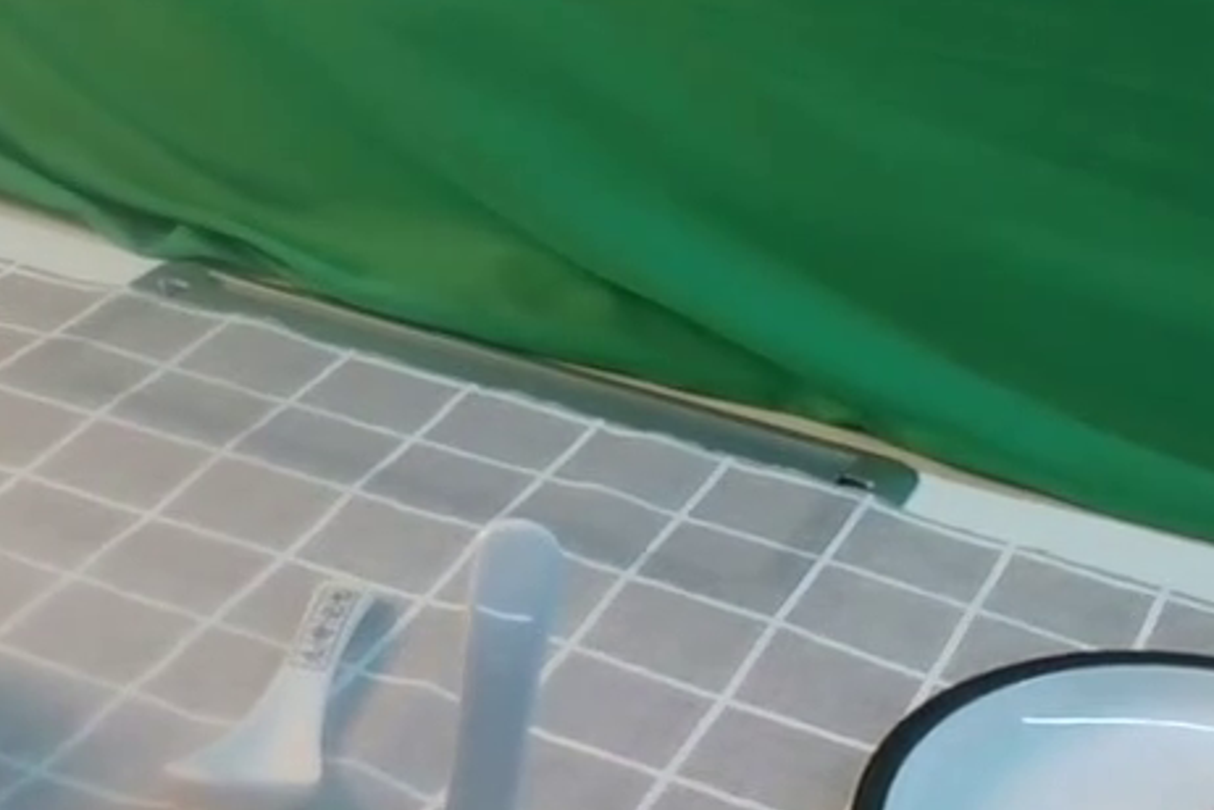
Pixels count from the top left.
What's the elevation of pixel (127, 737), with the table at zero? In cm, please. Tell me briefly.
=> It's 0.0 cm up.
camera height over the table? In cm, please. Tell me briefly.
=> It's 39.7 cm up.
